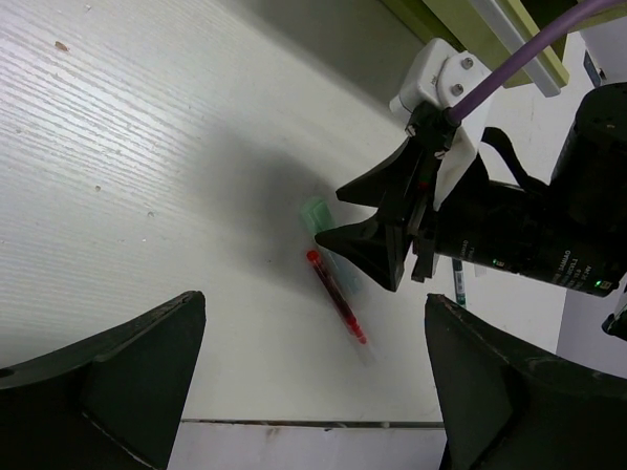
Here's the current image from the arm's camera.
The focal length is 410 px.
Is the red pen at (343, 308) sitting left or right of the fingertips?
right
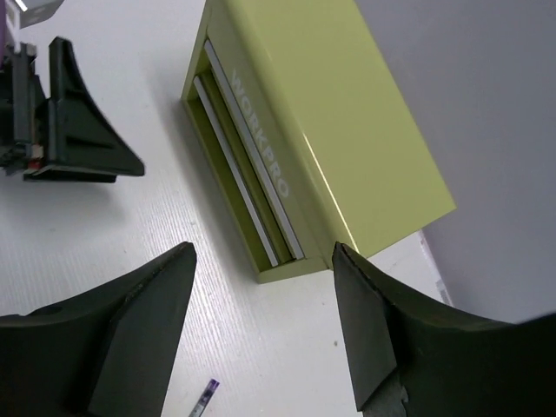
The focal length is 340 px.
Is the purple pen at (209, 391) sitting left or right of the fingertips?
left
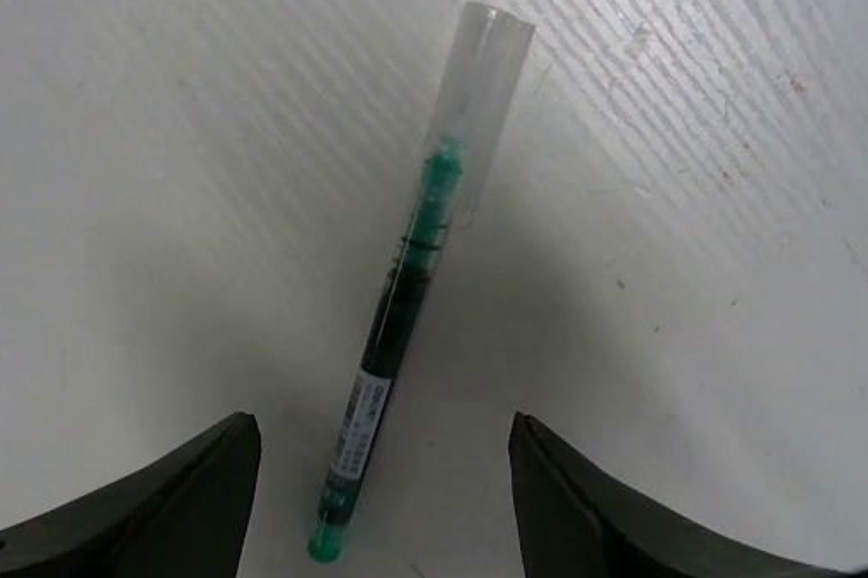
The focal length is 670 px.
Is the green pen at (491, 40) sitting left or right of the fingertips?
right
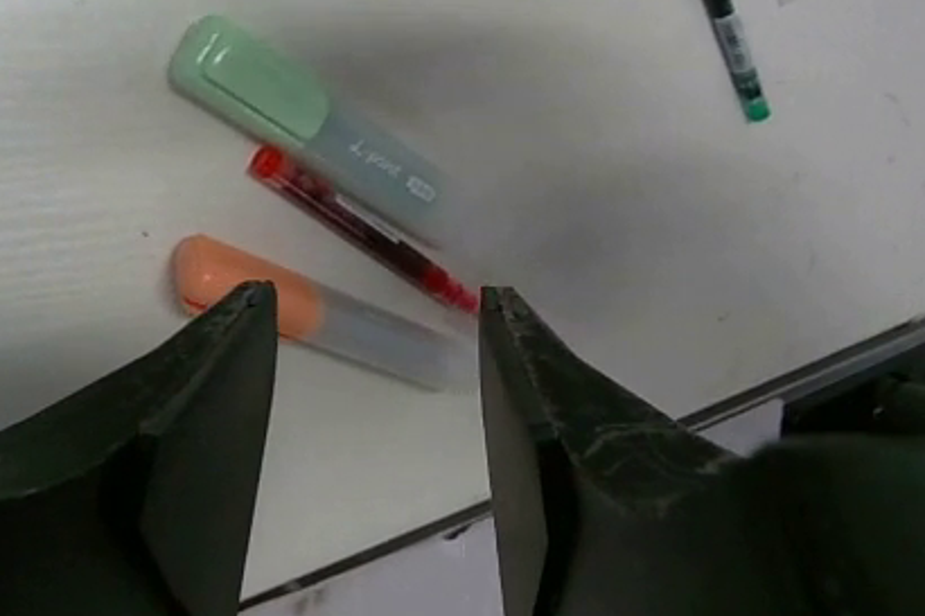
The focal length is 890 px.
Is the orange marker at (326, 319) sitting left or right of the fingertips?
left
